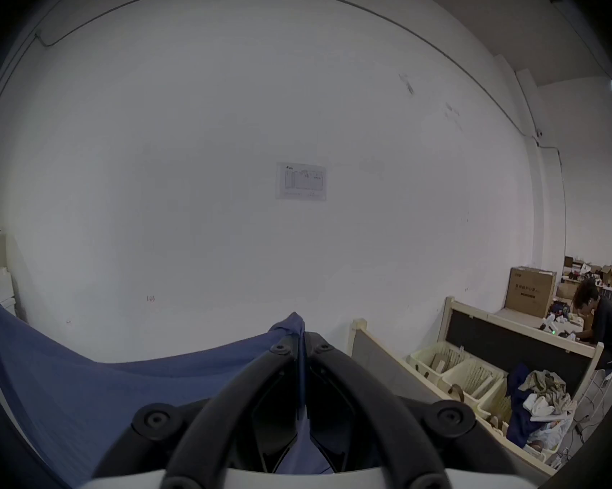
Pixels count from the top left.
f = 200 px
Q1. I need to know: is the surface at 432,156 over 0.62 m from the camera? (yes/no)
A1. Yes.

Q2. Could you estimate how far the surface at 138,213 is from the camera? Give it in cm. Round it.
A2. The camera is 65 cm from the surface at 138,213.

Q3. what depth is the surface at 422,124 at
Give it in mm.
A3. 1055 mm.

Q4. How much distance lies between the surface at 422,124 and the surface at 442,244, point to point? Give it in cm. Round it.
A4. Roughly 80 cm.

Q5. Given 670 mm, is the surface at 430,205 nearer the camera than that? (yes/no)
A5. No.

